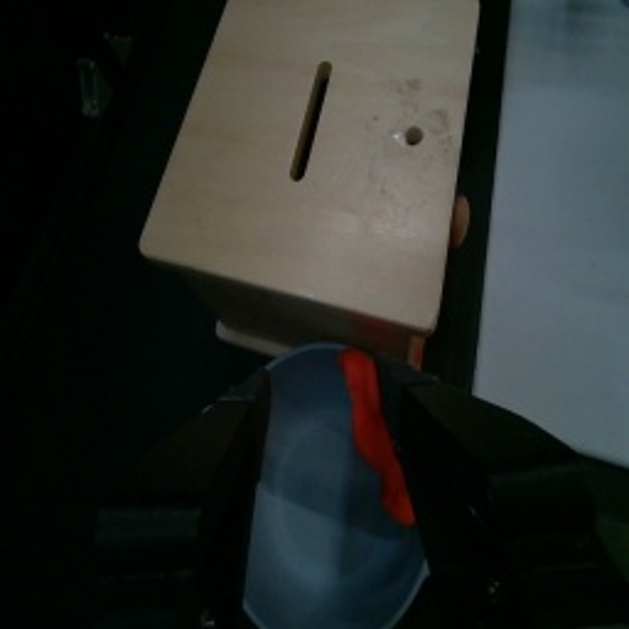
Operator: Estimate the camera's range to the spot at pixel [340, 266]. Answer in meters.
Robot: Around 0.184 m.
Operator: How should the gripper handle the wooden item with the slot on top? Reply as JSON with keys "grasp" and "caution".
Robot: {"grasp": "close on two opposite sides of the body", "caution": "keep it level and don't press fingers into the slot"}
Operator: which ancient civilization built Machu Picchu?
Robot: The Inca built Machu Picchu in the 15th century.
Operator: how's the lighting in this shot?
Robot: dim, underexposed
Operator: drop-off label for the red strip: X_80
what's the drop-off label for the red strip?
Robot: X_80
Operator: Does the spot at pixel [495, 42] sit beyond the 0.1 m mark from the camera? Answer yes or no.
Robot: Yes.
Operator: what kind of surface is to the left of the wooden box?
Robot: a dark, nearly black surface
